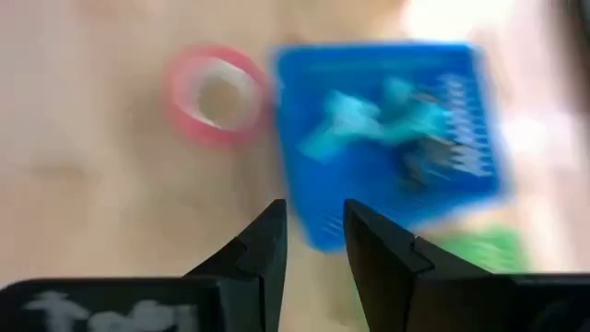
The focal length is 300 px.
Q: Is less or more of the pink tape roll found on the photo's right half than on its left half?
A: less
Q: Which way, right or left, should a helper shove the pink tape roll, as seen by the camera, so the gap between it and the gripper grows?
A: left
